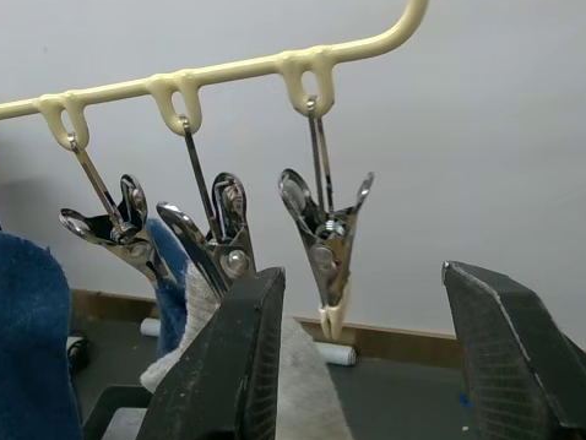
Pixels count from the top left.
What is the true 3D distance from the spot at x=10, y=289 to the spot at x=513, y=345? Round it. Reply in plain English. Around 23 cm, point to point.
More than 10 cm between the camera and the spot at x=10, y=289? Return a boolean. true
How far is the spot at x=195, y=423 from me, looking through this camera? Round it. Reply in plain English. Looks like 6 cm.
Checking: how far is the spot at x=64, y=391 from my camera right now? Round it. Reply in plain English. Somewhere near 25 cm.
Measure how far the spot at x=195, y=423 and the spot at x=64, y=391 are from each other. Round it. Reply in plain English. 23 cm
